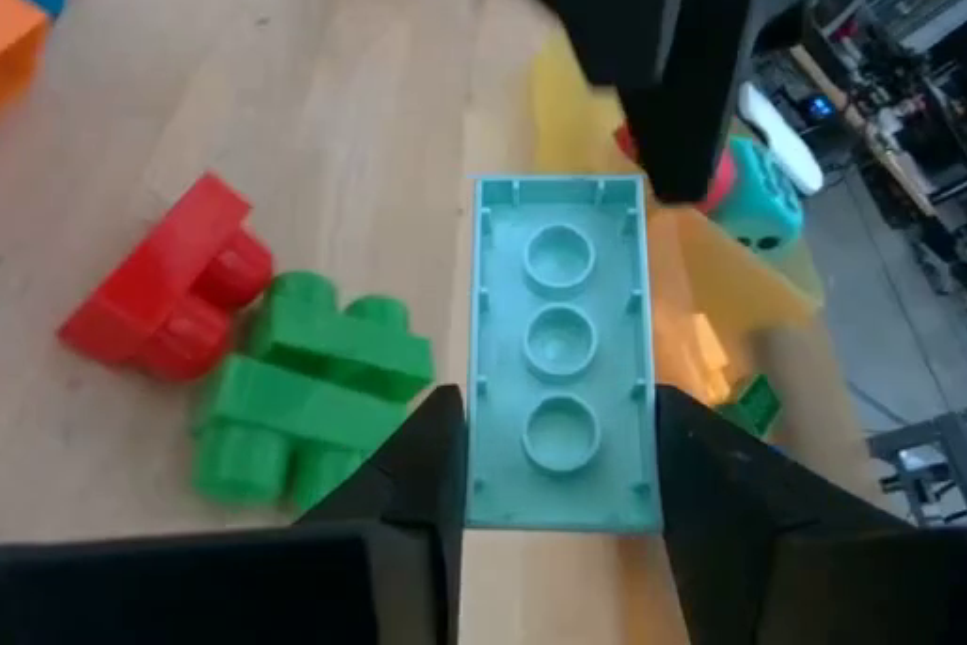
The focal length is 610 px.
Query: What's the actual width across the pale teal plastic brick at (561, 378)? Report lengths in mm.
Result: 31 mm
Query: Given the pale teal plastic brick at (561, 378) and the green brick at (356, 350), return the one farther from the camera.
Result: the green brick
